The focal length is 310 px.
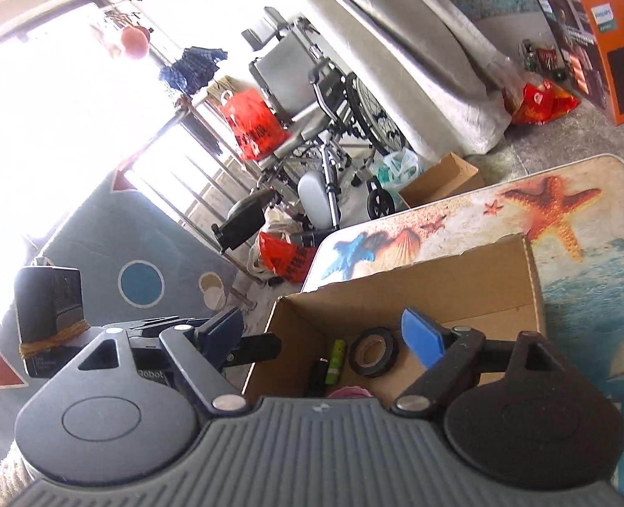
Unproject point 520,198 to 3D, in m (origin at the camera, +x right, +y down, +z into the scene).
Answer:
(0.309, -0.078, 0.387)

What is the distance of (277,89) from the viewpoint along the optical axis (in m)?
1.660

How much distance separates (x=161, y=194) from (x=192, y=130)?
50.3cm

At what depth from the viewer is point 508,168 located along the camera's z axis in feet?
3.501

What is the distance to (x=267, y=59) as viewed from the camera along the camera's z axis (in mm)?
1566

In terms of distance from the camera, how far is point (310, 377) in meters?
0.433

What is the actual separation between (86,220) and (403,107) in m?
1.475

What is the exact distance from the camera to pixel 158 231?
4.679 feet

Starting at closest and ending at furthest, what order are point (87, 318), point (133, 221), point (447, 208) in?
point (447, 208) → point (87, 318) → point (133, 221)

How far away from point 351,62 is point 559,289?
1.119 meters

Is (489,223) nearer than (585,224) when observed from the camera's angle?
No

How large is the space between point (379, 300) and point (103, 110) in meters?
2.004

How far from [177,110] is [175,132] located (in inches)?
5.45

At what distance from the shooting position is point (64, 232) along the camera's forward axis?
3.533 ft

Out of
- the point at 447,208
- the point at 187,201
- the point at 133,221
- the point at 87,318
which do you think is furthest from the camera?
the point at 187,201

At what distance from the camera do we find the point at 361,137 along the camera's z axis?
4.589 feet

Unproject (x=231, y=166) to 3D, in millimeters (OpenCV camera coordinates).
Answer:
(-525, -564, 1940)

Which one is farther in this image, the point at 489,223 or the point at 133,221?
the point at 133,221

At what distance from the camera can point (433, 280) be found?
312 millimetres

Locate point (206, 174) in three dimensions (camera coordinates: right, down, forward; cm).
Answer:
(-63.1, -46.3, 175.9)

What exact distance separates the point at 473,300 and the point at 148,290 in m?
1.388

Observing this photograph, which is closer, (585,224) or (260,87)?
(585,224)

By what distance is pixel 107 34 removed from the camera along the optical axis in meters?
0.880
